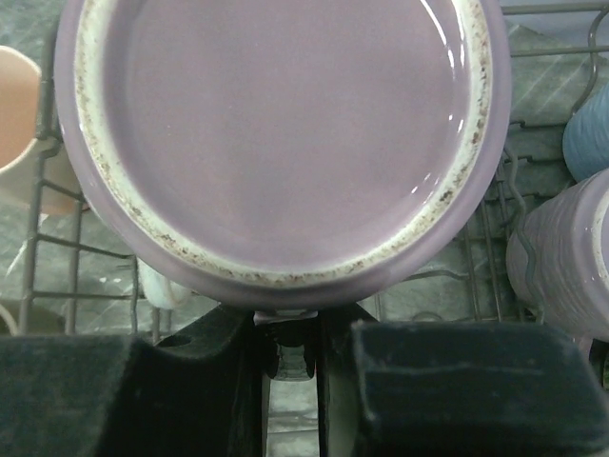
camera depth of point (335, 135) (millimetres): 79
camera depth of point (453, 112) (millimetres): 76
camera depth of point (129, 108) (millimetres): 76
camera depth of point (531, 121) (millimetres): 298
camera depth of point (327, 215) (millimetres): 78
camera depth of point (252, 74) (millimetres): 80
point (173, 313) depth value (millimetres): 270
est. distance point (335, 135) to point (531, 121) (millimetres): 285
